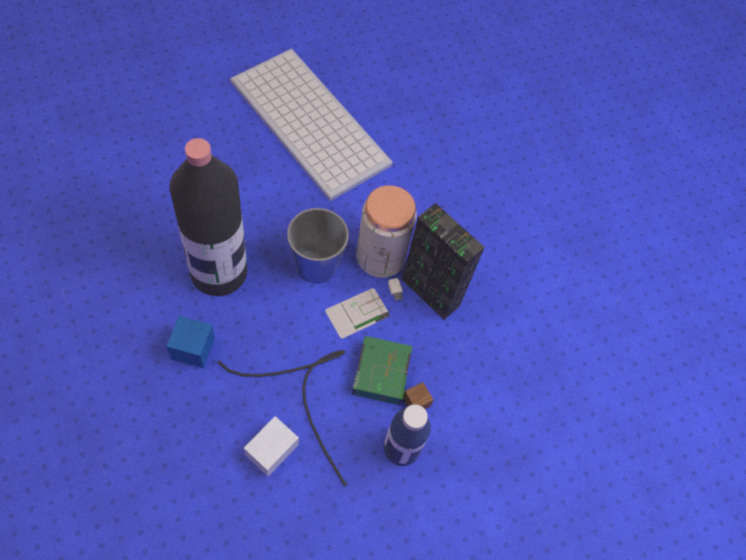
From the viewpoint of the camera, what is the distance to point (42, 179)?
4.211 feet

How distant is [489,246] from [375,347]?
0.273 m

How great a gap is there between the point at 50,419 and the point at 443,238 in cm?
59.8

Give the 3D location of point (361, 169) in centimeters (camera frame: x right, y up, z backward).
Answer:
(-1.9, 18.4, -132.8)

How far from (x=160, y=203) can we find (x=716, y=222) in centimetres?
93.3

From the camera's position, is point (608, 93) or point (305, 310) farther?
point (608, 93)

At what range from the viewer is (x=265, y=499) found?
1.080 meters

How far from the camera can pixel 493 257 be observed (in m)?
1.291

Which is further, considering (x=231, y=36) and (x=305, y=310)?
(x=231, y=36)

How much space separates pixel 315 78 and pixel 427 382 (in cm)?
58.7

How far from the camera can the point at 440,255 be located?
111.1 centimetres

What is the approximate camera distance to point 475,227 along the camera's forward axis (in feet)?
4.312

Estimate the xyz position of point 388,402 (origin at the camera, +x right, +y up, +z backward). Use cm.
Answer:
(2.2, -17.8, -115.7)

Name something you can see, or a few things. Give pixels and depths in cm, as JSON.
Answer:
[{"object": "cube", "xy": [418, 396], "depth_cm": 113.6}, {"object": "box", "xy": [440, 260], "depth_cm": 111.9}]

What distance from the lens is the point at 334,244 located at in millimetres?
1234

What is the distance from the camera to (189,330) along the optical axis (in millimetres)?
1131

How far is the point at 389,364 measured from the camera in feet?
3.797

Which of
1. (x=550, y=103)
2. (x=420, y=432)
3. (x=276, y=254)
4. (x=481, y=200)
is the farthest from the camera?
(x=550, y=103)
